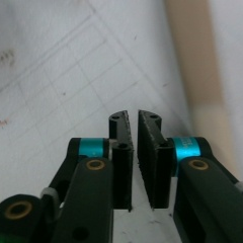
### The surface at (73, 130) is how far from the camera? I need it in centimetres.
13.9 centimetres

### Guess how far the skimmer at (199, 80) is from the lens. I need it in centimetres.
10.2 centimetres

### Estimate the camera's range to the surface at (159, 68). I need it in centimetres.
13.0 centimetres

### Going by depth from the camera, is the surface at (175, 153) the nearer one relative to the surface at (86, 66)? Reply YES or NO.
YES

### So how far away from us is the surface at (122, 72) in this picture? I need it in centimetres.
13.7 centimetres

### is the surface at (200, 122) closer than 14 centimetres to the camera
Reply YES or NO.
YES

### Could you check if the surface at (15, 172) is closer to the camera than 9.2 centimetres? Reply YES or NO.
NO

